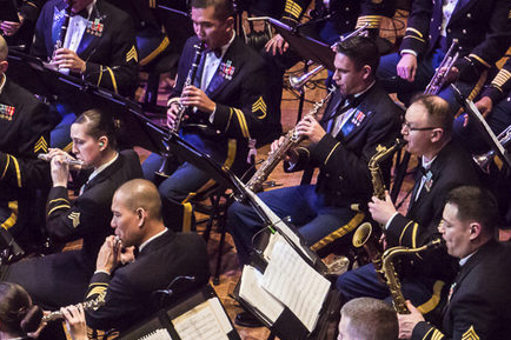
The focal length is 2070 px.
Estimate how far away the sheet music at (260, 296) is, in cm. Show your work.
Opposite edges: (242, 270), (283, 311)
Real span ≈ 28.9 cm
Span in pixels = √((283 − 242)² + (311 − 270)²) = 58 px
Depth = focal length × real span ÷ span in pixels = 2070 × 28.9 ÷ 58 = 1031.4 cm
